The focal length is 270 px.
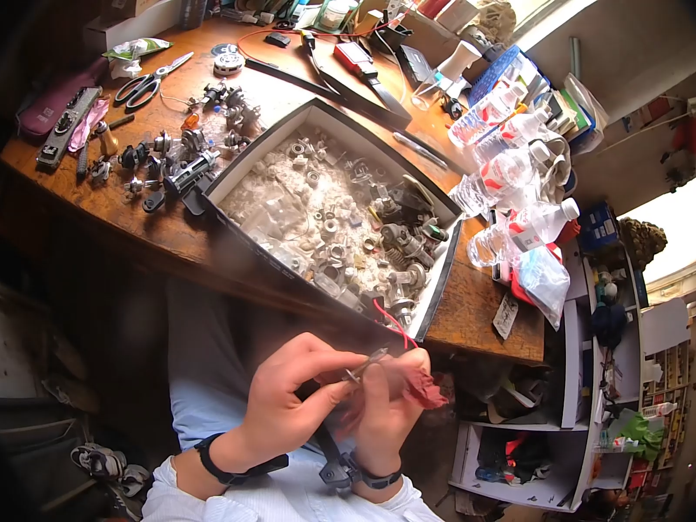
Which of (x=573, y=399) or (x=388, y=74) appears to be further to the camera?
(x=573, y=399)

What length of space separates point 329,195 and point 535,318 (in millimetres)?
553

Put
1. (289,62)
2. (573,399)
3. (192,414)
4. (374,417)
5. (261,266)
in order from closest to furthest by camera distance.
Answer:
(374,417) < (261,266) < (192,414) < (289,62) < (573,399)

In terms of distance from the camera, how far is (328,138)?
405mm

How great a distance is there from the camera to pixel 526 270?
18.07 inches

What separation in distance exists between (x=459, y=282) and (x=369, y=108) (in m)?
0.375

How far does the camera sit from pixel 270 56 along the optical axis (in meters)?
0.433

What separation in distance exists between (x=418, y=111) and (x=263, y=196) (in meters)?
0.447

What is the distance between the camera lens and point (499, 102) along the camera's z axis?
1.465 feet

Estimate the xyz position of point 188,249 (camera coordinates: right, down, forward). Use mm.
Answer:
(-197, -14, 289)

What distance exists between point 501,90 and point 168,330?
2.870ft

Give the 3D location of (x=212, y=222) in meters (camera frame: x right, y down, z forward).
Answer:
(-0.172, -0.048, 0.308)

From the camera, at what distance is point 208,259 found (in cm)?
30.1

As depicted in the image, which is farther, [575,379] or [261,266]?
[575,379]

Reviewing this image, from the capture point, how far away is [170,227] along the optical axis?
284 millimetres

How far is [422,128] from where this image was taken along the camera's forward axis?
1.783 feet

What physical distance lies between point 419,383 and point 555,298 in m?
0.505

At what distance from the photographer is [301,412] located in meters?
0.191

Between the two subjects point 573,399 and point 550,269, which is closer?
point 550,269

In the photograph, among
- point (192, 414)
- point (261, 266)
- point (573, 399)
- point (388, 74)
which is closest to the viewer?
point (261, 266)

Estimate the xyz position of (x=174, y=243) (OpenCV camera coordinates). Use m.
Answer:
(-0.215, -0.021, 0.283)

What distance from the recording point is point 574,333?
2.652ft

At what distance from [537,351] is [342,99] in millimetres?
716
